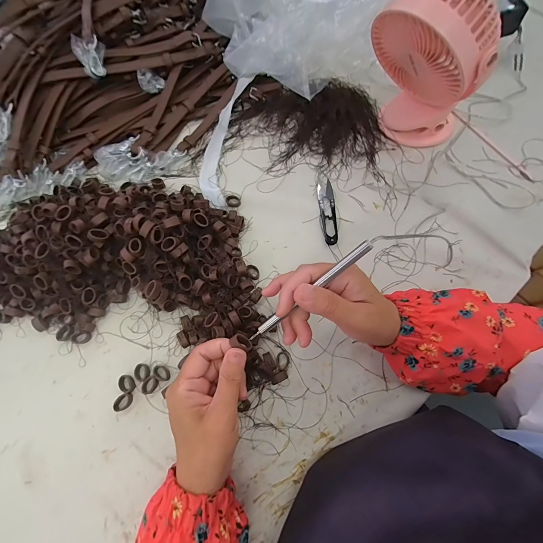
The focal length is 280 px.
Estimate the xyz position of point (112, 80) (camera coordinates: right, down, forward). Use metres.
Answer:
(-0.247, -0.296, 0.430)

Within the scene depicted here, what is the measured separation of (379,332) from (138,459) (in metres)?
0.294

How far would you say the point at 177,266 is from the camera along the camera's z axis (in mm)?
342

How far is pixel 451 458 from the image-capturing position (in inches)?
8.28

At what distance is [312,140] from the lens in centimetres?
43.5

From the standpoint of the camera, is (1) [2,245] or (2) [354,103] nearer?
(1) [2,245]

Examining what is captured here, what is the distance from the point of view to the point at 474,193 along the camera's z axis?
0.399 meters

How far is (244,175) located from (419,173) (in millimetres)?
260

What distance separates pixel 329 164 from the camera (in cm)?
42.6

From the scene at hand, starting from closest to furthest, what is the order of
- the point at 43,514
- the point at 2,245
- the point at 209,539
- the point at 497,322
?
1. the point at 209,539
2. the point at 497,322
3. the point at 43,514
4. the point at 2,245

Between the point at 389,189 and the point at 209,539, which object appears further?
the point at 389,189

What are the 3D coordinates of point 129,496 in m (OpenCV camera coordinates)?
(-0.152, 0.240, 0.296)

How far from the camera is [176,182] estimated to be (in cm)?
41.8

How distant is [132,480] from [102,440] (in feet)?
0.181

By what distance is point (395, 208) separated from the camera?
0.401 metres

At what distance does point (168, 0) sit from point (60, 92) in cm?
24.1

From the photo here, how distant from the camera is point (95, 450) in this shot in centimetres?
30.8

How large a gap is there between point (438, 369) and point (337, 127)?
0.357 meters

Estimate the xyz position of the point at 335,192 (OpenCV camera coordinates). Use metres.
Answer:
(0.093, -0.116, 0.405)

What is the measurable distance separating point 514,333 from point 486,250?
0.146 metres

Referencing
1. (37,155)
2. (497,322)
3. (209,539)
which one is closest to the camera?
(209,539)

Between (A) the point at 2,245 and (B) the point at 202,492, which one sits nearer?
(B) the point at 202,492

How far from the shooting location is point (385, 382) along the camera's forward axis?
328 millimetres
